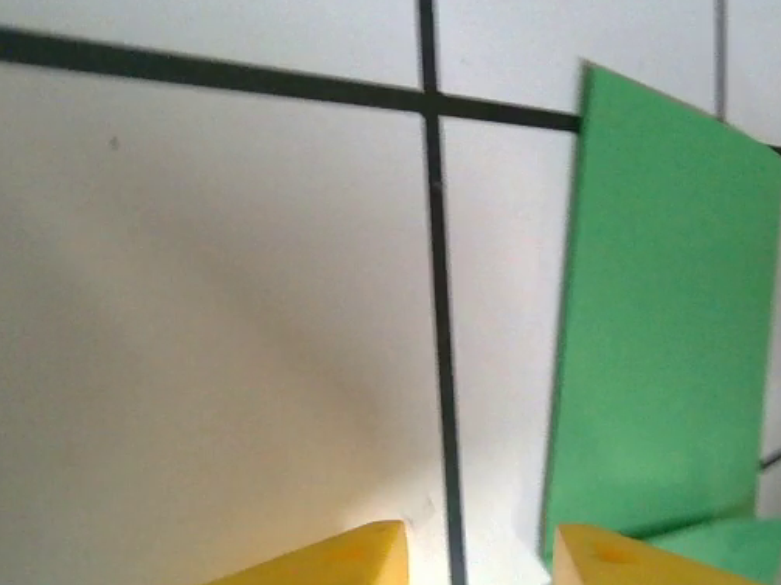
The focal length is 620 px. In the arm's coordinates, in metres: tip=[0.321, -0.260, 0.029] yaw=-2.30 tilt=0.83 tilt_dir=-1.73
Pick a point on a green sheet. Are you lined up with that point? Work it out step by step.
Green sheet: pixel (677, 210)
Going straight down, the gripper lands at: (409, 522)
Gap right in the image ≈ 0.081 m
Gap up in the image ≈ 0.062 m
Image right, in the arm's axes = (cos(yaw), sin(yaw)) = (cos(-2.30), sin(-2.30)) = (-0.666, -0.746)
Image up, in the arm's axes = (-sin(yaw), cos(yaw)) = (0.746, -0.666)
Move = gap right · image right + gap up · image up = 0.081 · (-0.666, -0.746) + 0.062 · (0.746, -0.666) = (-0.008, -0.102) m
New position = tip + move = (0.321, -0.260) + (-0.008, -0.102) = (0.313, -0.362) m
Distance to move = √((-0.008)² + (-0.102)²) = 0.102 m
Lined up (within 0.02 m)? 0.102 ≥ 0.02, so no
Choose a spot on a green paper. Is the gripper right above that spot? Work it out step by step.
Green paper: pixel (746, 546)
Going straight down, the gripper lands at: (409, 522)
Gap right in the image ≈ 0.124 m
Gap up in the image ≈ -0.037 m
Image right, in the arm's axes = (cos(yaw), sin(yaw)) = (cos(-2.30), sin(-2.30)) = (-0.666, -0.746)
Image up, in the arm's axes = (-sin(yaw), cos(yaw)) = (0.746, -0.666)
Move = gap right · image right + gap up · image up = 0.124 · (-0.666, -0.746) + (-0.037) · (0.746, -0.666) = (-0.110, -0.068) m
New position = tip + move = (0.321, -0.260) + (-0.110, -0.068) = (0.211, -0.328) m
Distance to move = √((-0.110)² + (-0.068)²) = 0.129 m
Lined up (within 0.02 m)? 0.129 ≥ 0.02, so no
